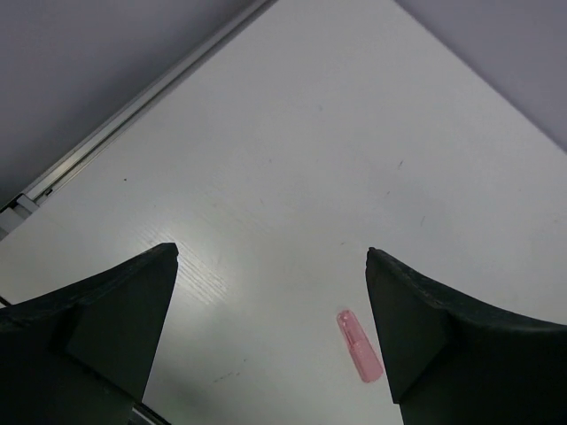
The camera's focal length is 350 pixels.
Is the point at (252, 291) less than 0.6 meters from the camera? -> yep
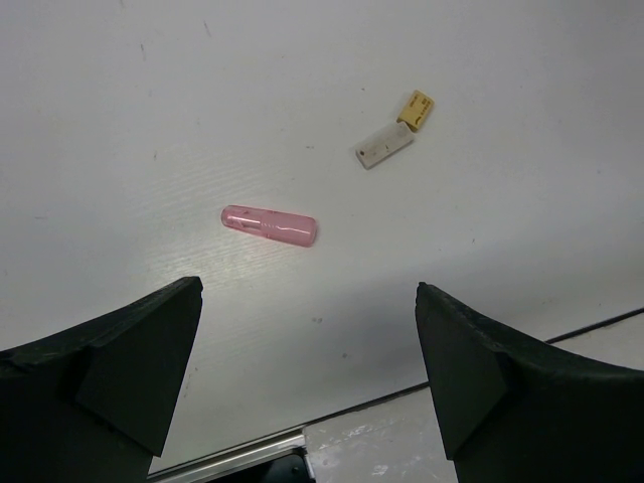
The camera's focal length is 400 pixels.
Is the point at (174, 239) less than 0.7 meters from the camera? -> yep
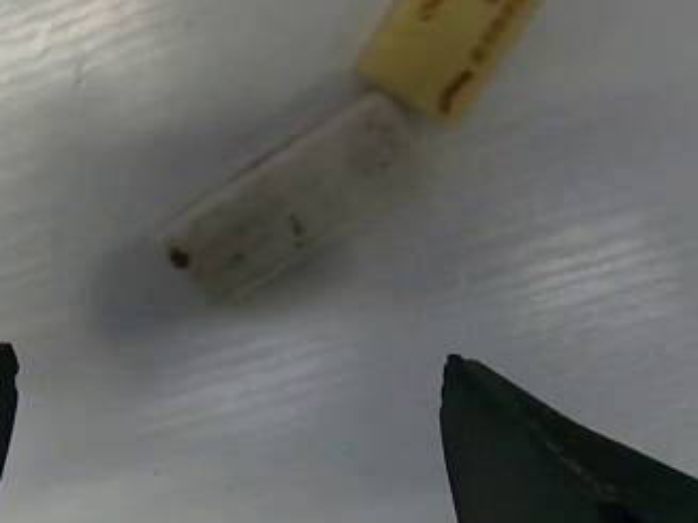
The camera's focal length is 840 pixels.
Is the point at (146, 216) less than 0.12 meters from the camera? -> nope
